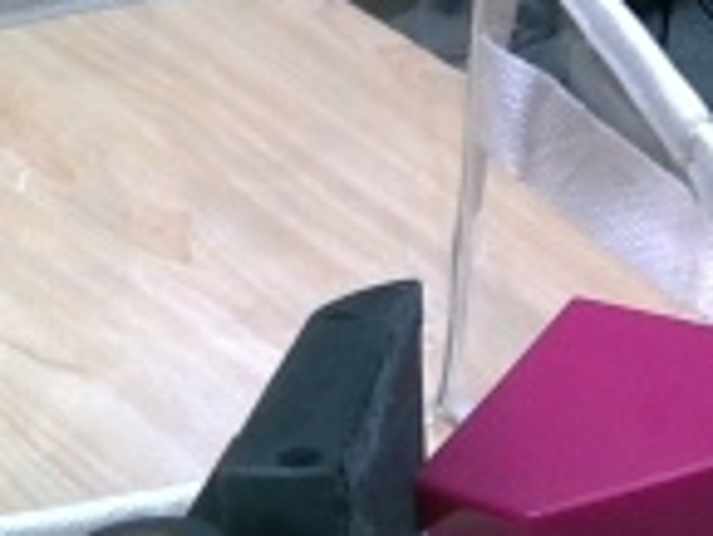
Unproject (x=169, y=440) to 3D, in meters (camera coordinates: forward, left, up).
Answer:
(0.378, 0.061, -0.058)

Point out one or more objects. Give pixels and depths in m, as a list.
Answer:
- magenta brick (636,508): 0.087 m

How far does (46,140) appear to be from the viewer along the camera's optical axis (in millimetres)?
485

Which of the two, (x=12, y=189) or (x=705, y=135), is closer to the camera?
(x=705, y=135)

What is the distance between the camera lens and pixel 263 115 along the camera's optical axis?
1.656 ft

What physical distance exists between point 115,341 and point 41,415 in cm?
3.8

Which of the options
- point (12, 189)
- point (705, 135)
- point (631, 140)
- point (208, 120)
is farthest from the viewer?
point (208, 120)

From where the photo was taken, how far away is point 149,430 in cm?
38.1

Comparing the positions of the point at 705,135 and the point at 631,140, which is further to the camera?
the point at 631,140

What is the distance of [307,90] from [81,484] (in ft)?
0.743

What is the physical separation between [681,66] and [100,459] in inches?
59.52

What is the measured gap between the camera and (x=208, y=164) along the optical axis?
479 millimetres

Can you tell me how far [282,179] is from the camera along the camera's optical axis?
475 mm

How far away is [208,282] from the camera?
43.0 cm

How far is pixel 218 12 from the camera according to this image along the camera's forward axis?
56.3 cm

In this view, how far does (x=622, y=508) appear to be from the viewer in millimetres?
87

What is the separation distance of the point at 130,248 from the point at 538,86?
24.1cm

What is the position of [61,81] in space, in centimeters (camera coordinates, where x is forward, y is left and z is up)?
(51.5, 12.9, 8.4)
